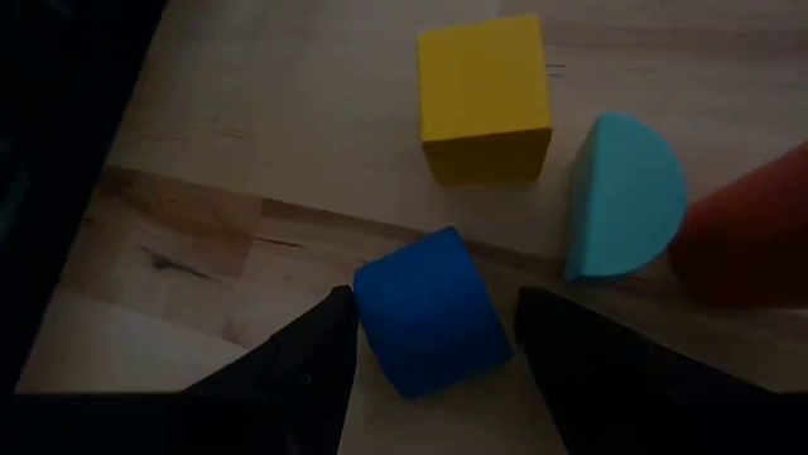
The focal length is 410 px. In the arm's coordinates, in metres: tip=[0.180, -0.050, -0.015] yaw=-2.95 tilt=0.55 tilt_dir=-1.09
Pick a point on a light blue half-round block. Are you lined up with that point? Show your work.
Light blue half-round block: pixel (621, 191)
Where the gripper would land: (444, 303)
Error right in the image ≈ 0.038 m
Error up in the image ≈ 0.021 m
Image right, in the arm's axes = (cos(yaw), sin(yaw)) = (cos(-2.95), sin(-2.95)) = (-0.982, -0.190)
Image up, in the arm's axes = (-sin(yaw), cos(yaw)) = (0.190, -0.982)
Move = error right × image right + error up × image up = 0.038 × (-0.982, -0.190) + 0.021 × (0.190, -0.982) = (-0.033, -0.028) m
Goal = tip + move = (0.180, -0.050) + (-0.033, -0.028) = (0.147, -0.078) m
Length of the move = √((-0.033)² + (-0.028)²) = 0.043 m
Lined up (within 0.02 m)? 0.043 ≥ 0.02, so no
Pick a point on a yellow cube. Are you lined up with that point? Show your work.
Yellow cube: pixel (486, 92)
Where the gripper would land: (444, 303)
Error right in the image ≈ 0.013 m
Error up in the image ≈ 0.044 m
Image right, in the arm's axes = (cos(yaw), sin(yaw)) = (cos(-2.95), sin(-2.95)) = (-0.982, -0.190)
Image up, in the arm's axes = (-sin(yaw), cos(yaw)) = (0.190, -0.982)
Move = error right × image right + error up × image up = 0.013 × (-0.982, -0.190) + 0.044 × (0.190, -0.982) = (-0.004, -0.046) m
Goal = tip + move = (0.180, -0.050) + (-0.004, -0.046) = (0.176, -0.096) m
Length of the move = √((-0.004)² + (-0.046)²) = 0.046 m
Lined up (within 0.02 m)? 0.046 ≥ 0.02, so no
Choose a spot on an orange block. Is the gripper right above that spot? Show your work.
Orange block: pixel (748, 234)
Where the gripper would land: (444, 303)
Error right in the image ≈ 0.056 m
Error up in the image ≈ 0.012 m
Image right, in the arm's axes = (cos(yaw), sin(yaw)) = (cos(-2.95), sin(-2.95)) = (-0.982, -0.190)
Image up, in the arm's axes = (-sin(yaw), cos(yaw)) = (0.190, -0.982)
Move = error right × image right + error up × image up = 0.056 × (-0.982, -0.190) + 0.012 × (0.190, -0.982) = (-0.053, -0.022) m
Goal = tip + move = (0.180, -0.050) + (-0.053, -0.022) = (0.127, -0.072) m
Length of the move = √((-0.053)² + (-0.022)²) = 0.057 m
Lined up (within 0.02 m)? 0.057 ≥ 0.02, so no
